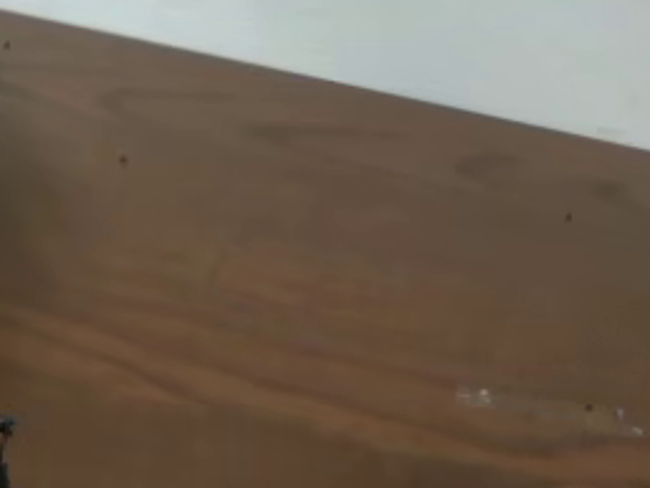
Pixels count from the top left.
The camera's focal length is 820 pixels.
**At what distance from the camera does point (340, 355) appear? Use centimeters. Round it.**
38 cm

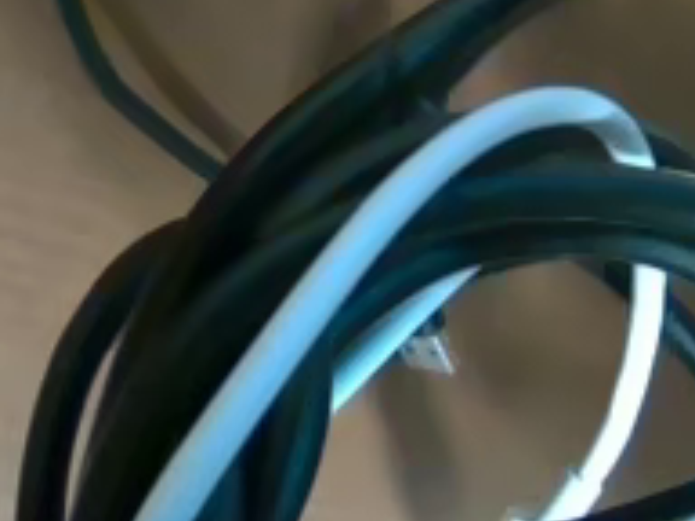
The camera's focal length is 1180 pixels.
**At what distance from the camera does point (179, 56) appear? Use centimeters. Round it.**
22 cm

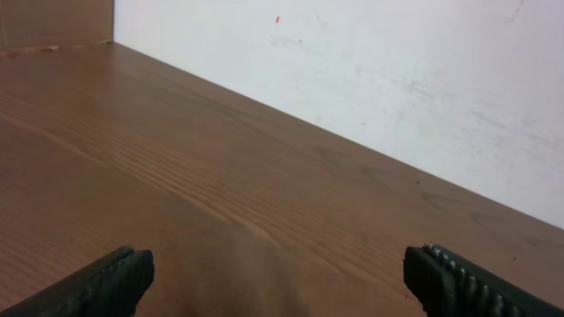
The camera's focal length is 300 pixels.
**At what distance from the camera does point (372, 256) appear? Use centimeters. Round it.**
36 cm

